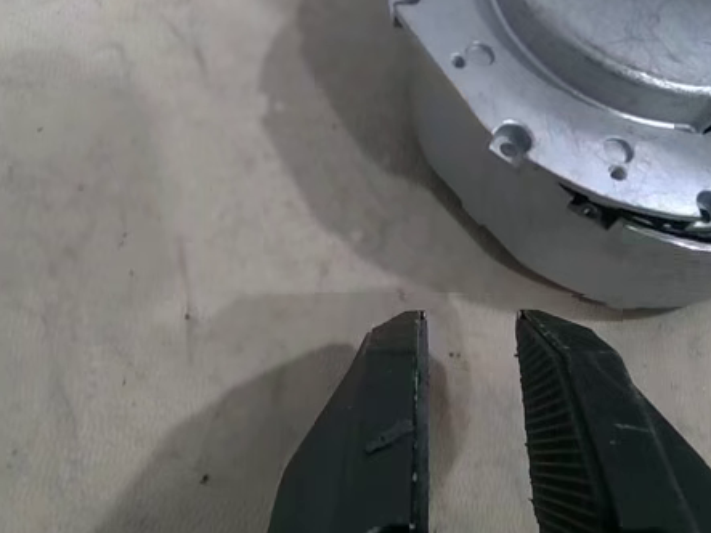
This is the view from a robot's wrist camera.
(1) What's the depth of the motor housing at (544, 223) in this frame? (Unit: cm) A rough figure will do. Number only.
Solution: 11
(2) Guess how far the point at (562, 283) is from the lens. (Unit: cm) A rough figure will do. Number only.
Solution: 12
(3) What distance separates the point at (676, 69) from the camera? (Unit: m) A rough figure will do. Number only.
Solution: 0.10
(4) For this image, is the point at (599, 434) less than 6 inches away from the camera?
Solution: yes
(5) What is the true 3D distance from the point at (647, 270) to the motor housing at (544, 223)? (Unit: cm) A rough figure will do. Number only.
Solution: 2
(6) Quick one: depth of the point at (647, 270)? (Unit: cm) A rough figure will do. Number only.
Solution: 11
